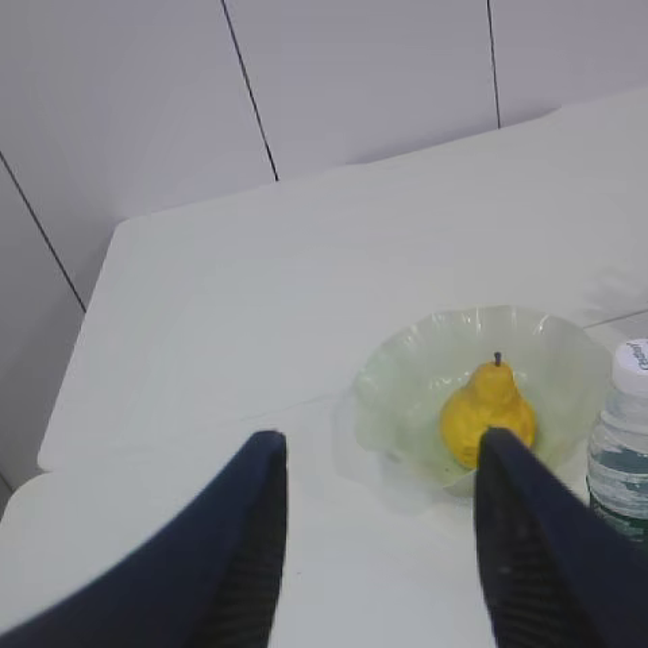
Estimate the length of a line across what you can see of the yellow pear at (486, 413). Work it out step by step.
Real span ≈ 6.9 cm
Opposite edges: (443, 437), (520, 395)
Span in the image = √((520 - 443)² + (437 - 395)²) = 88 px
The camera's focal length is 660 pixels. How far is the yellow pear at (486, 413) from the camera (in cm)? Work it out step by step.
Distance from the camera = focal length × real span / span in the image = 660 × 6.9 / 88 = 51.8 cm
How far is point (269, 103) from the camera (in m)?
1.097
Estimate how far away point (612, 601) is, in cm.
6.9
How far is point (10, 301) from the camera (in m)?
1.185
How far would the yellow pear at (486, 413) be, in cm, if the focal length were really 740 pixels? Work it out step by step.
Distance from the camera = focal length × real span / span in the image = 740 × 6.9 / 88 = 58.0 cm
